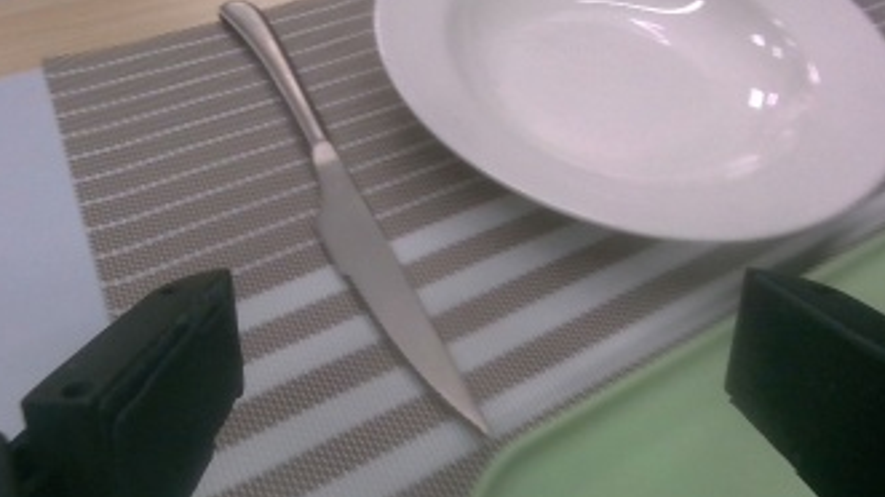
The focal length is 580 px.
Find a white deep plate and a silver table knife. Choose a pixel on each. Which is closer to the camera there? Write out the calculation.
White deep plate: pixel (640, 76), depth ≈ 26.5 cm
Silver table knife: pixel (359, 236), depth ≈ 21.0 cm
Depths: 21.0 < 26.5
Closer to the camera: silver table knife
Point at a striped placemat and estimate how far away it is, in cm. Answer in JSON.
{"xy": [191, 164], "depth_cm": 22.6}
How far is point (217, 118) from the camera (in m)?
0.24
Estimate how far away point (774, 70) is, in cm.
25.1
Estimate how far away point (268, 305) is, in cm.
19.4
